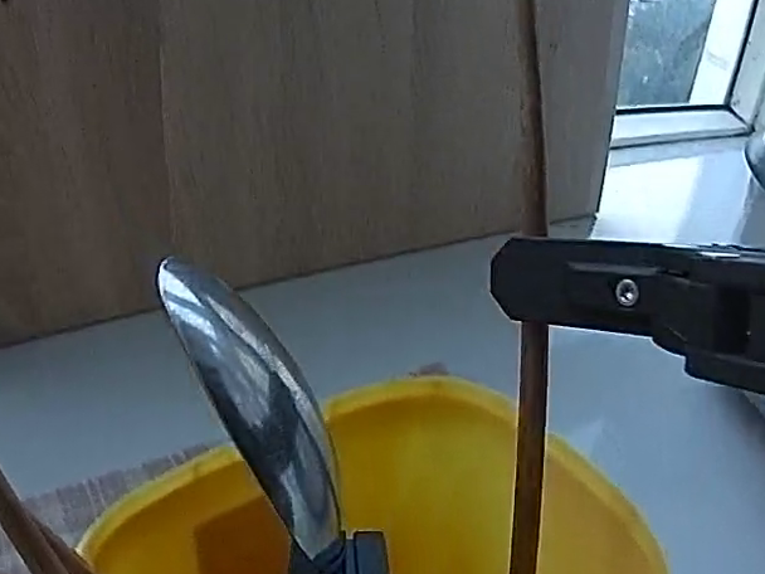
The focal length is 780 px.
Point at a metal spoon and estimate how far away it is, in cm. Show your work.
Position in the image: (258, 407)
Edges: (221, 424), (303, 379)
Size in pixels = √((303 - 221)² + (424 - 379)²) = 94 px
True size ≈ 1.4 cm
Distance from the camera = focal length × true size / size in pixels = 780 × 1.4 / 94 = 11.6 cm
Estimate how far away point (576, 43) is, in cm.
54.7
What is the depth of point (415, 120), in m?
0.513
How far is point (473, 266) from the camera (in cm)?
56.3
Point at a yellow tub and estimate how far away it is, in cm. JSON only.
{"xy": [630, 568], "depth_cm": 19.7}
